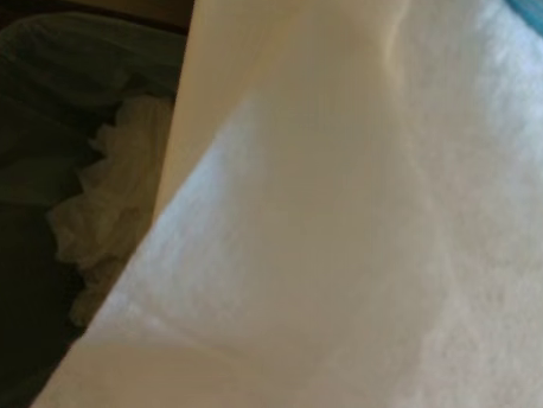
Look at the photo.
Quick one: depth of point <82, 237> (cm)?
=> Roughly 76.9 cm.
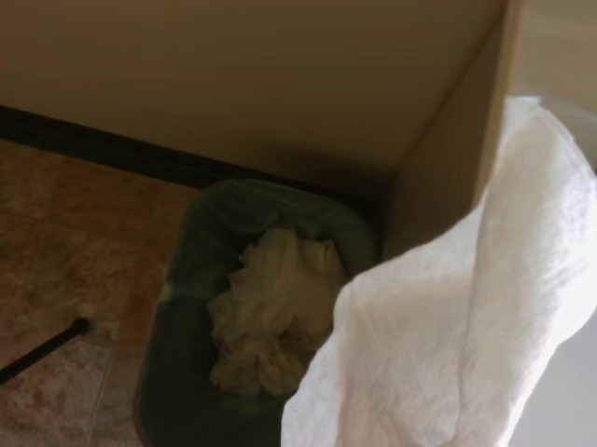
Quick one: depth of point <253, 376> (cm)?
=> Roughly 90.8 cm.
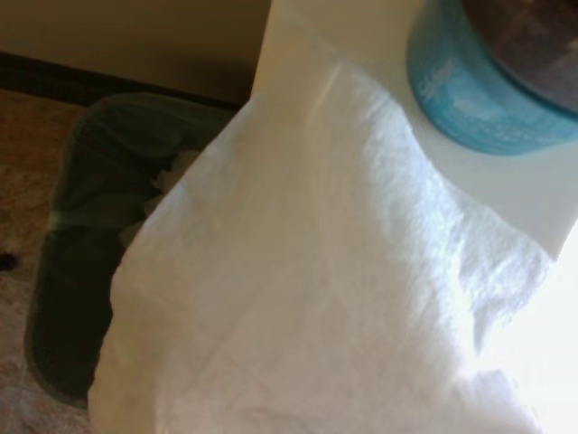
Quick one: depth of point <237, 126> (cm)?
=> Roughly 17.5 cm.
